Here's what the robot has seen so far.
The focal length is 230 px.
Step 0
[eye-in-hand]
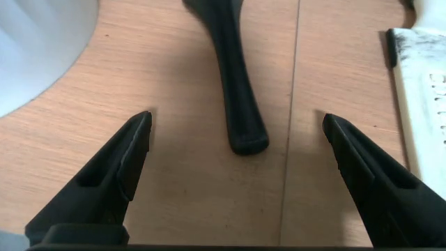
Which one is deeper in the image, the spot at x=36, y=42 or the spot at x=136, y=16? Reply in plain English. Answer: Between the spot at x=36, y=42 and the spot at x=136, y=16, the one that lies farther from the camera is the spot at x=136, y=16.
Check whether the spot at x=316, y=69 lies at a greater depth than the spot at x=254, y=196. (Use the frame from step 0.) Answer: yes
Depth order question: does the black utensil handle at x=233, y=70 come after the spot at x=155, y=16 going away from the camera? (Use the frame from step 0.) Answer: no
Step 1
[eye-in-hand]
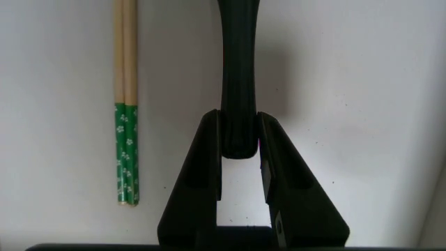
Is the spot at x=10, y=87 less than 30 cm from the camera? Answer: yes
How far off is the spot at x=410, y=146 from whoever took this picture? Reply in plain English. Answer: The camera is separated from the spot at x=410, y=146 by 17.4 cm.
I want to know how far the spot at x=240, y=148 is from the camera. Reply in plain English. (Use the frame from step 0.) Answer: The image puts the spot at x=240, y=148 at a depth of 12.8 cm.
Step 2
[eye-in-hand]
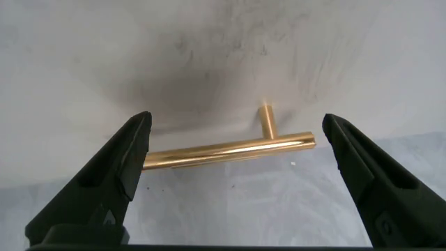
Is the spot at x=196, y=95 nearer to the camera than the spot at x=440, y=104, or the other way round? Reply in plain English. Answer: Out of the spot at x=440, y=104 and the spot at x=196, y=95, closest to the camera is the spot at x=196, y=95.
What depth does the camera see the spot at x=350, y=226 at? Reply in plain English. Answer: The estimated depth of the spot at x=350, y=226 from the camera is 54.5 cm.
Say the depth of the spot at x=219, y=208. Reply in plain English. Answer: In camera coordinates, the spot at x=219, y=208 has a depth of 58.6 cm.
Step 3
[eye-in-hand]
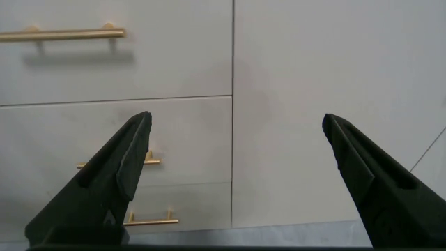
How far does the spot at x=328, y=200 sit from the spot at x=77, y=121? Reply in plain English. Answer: The direct distance between the spot at x=77, y=121 and the spot at x=328, y=200 works out to 59.6 cm.
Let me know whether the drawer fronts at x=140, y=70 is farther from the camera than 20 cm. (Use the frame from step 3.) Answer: yes
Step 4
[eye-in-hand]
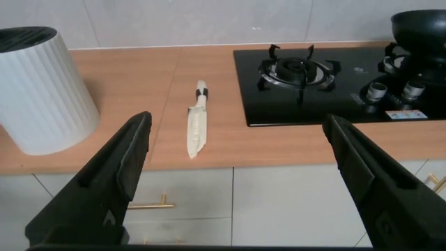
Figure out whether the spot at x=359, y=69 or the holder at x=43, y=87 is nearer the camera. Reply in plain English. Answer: In the comparison between the holder at x=43, y=87 and the spot at x=359, y=69, the closer to the camera is the holder at x=43, y=87.
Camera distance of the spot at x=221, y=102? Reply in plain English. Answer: The spot at x=221, y=102 appears at a camera distance of 56.4 cm.
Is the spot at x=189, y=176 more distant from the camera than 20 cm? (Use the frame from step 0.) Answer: no
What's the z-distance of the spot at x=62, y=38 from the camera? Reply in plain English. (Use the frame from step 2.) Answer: The range from the camera to the spot at x=62, y=38 is 13.4 cm.
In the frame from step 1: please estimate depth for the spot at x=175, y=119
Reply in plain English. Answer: The z-distance from the camera to the spot at x=175, y=119 is 16.6 cm.
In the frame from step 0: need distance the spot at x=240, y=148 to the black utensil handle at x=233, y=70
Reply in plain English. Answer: The segment joining the spot at x=240, y=148 and the black utensil handle at x=233, y=70 has a length of 4.7 cm.
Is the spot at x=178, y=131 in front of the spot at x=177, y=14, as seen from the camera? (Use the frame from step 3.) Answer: no
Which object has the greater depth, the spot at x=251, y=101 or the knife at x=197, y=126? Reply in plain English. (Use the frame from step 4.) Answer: Of the spot at x=251, y=101 and the knife at x=197, y=126, the one sitting further away is the spot at x=251, y=101.
